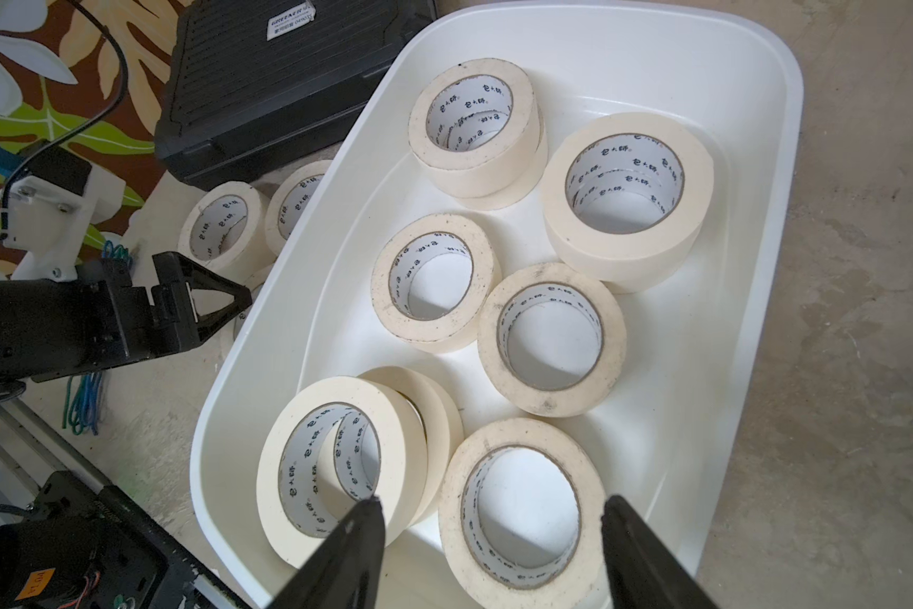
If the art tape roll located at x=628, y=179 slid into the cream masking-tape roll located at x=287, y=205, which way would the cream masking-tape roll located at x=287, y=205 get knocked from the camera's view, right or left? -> left
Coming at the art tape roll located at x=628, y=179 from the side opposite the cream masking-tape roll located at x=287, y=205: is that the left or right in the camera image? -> right
